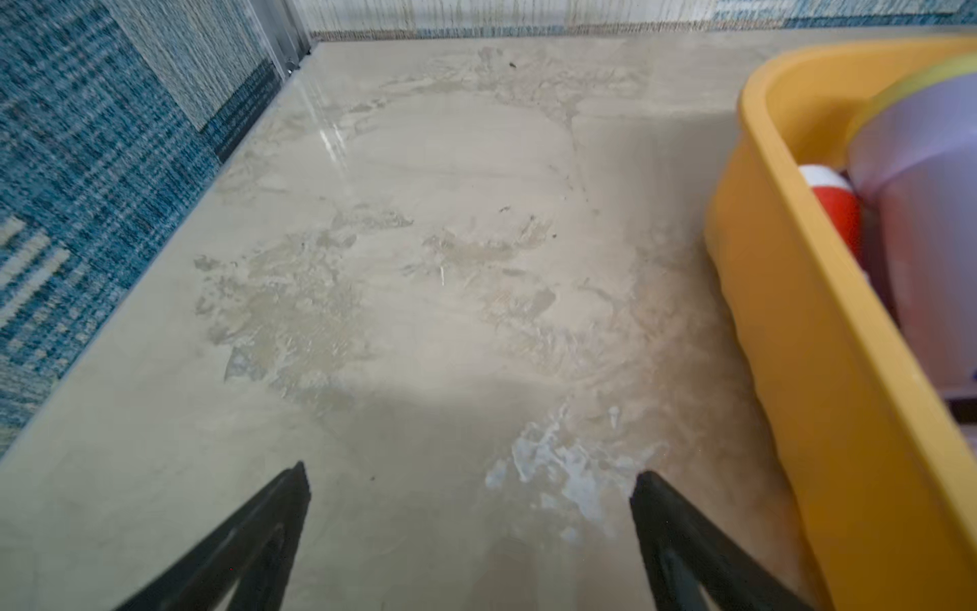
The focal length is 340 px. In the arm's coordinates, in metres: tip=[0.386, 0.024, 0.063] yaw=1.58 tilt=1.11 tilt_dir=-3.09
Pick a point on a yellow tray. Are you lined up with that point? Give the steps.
Yellow tray: pixel (880, 465)
Going straight down, the gripper lands at: (483, 511)
Gap right in the picture ≈ 0.095 m
Gap up in the picture ≈ 0.002 m
Picture right, in the arm's axes = (cos(yaw), sin(yaw)) = (cos(1.58), sin(1.58)) = (-0.009, 1.000)
Picture up, in the arm's axes = (-sin(yaw), cos(yaw)) = (-1.000, -0.009)
Move = gap right × picture right + gap up × picture up = 0.095 × (-0.009, 1.000) + 0.002 × (-1.000, -0.009) = (-0.003, 0.095) m
Target = tip + move = (0.386, 0.024) + (-0.003, 0.095) = (0.383, 0.119) m
Distance to move = √((-0.003)² + 0.095²) = 0.095 m
Lined up (within 0.02 m)? 0.095 ≥ 0.02, so no
